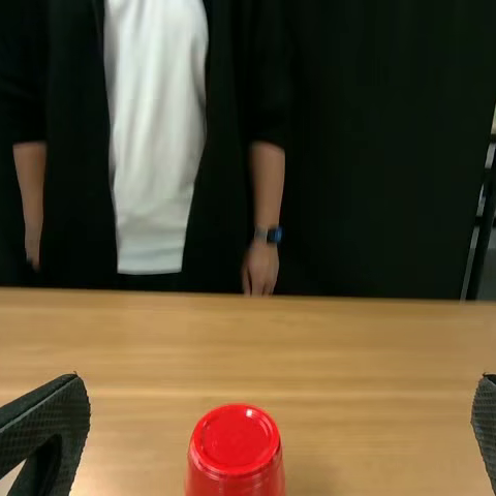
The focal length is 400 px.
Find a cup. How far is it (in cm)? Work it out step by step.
Location: (236, 455)
Endpoints: (189, 450), (281, 450)
Span in the image = 281 - 189 = 92 px
Actual span ≈ 6.2 cm
Distance = focal length · actual span / span in the image = 400 · 6.2 / 92 = 27.0 cm
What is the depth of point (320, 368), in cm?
52.4
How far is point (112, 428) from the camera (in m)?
0.42
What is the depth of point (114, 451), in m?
0.39
